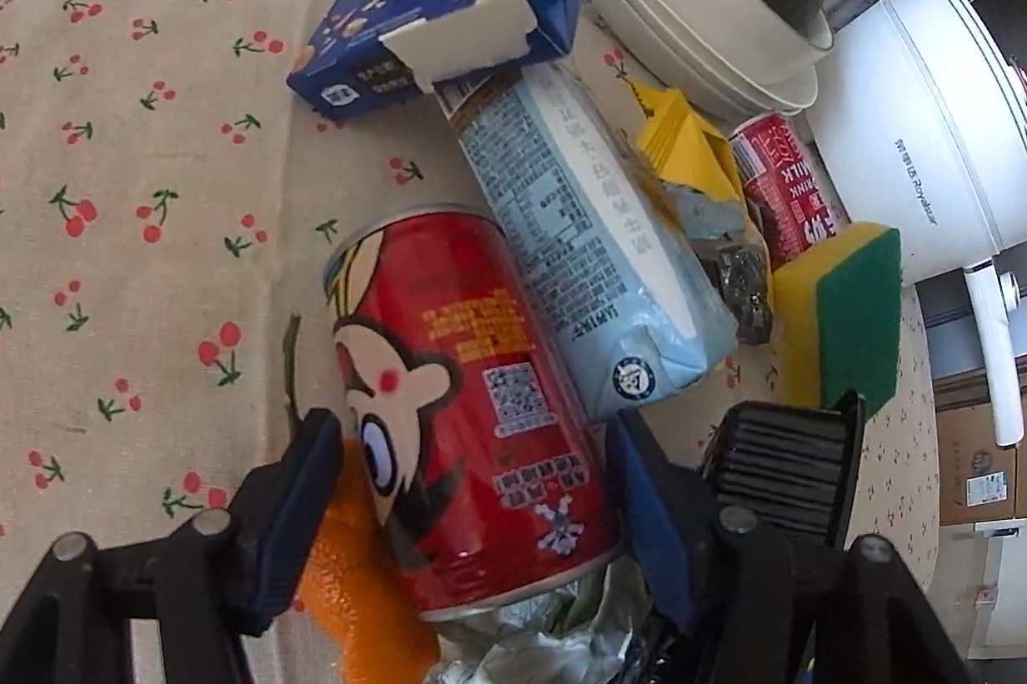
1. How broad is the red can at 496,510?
0.048 m
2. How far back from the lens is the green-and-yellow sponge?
The depth is 0.152 m.
